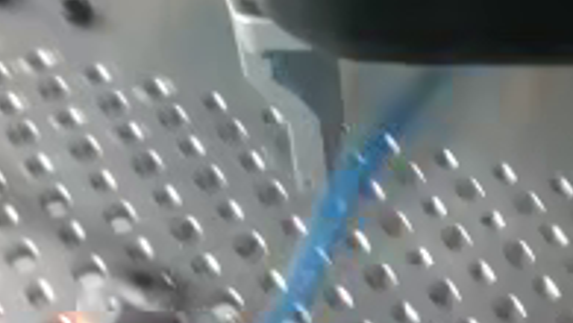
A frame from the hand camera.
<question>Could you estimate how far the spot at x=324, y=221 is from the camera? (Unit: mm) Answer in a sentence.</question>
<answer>The distance from the camera to the spot at x=324, y=221 comes out to 278 mm.</answer>
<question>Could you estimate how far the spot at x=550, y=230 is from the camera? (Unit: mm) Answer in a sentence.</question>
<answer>The distance from the camera to the spot at x=550, y=230 comes out to 277 mm.</answer>
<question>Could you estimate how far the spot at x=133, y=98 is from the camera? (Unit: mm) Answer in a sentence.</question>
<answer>The distance from the camera to the spot at x=133, y=98 comes out to 306 mm.</answer>
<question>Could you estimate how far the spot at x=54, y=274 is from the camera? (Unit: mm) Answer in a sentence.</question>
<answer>The distance from the camera to the spot at x=54, y=274 comes out to 268 mm.</answer>
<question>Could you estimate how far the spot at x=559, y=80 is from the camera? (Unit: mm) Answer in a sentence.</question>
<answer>The distance from the camera to the spot at x=559, y=80 comes out to 313 mm.</answer>
